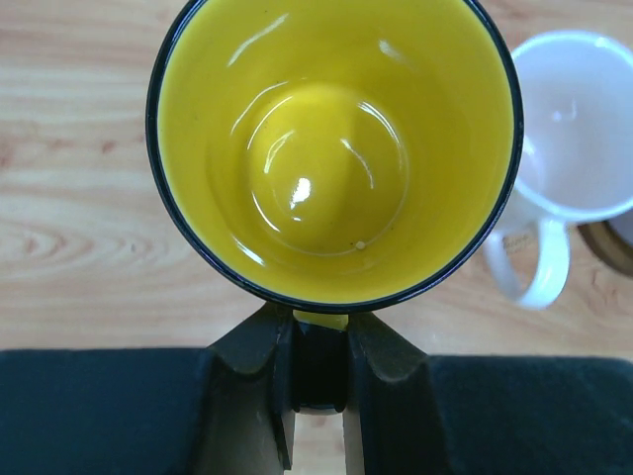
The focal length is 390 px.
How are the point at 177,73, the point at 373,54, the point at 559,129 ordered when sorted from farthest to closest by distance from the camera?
the point at 559,129, the point at 373,54, the point at 177,73

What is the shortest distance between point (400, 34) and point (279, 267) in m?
0.075

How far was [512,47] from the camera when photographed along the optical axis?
0.283m

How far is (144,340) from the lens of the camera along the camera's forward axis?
23.5 centimetres

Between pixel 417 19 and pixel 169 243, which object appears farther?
pixel 169 243

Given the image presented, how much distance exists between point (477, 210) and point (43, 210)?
26.0 centimetres

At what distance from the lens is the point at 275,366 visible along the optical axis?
0.230 ft

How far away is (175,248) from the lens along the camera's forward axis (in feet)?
0.803

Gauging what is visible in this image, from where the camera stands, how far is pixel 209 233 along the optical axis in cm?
9.5

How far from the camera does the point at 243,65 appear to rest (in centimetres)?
11.2

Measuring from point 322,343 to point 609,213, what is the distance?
145mm

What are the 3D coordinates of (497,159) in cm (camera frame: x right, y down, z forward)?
(4.3, -2.0, 9.4)

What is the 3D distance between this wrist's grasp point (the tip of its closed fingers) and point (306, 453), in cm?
14.0

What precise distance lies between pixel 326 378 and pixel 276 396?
43 millimetres

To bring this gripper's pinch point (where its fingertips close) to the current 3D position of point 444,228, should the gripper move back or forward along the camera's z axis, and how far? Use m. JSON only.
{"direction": "back", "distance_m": 0.045}

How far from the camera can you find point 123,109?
0.835 feet

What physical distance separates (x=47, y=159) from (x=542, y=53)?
0.290m

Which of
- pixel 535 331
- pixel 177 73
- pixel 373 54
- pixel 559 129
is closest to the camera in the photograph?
pixel 177 73

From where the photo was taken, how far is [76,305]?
0.235 metres

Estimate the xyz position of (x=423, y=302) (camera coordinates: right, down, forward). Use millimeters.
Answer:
(66, 40, 252)

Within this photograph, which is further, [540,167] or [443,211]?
[540,167]

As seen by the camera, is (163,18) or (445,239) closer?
(445,239)

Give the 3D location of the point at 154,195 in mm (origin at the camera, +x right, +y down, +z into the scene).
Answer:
(-108, -29, 248)

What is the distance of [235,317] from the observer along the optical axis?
242mm

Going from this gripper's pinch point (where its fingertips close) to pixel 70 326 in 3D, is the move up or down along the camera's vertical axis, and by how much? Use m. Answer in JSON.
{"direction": "down", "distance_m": 0.033}

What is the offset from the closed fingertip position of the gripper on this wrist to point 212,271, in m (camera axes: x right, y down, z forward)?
(-0.069, 0.001, 0.095)

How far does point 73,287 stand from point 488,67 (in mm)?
252
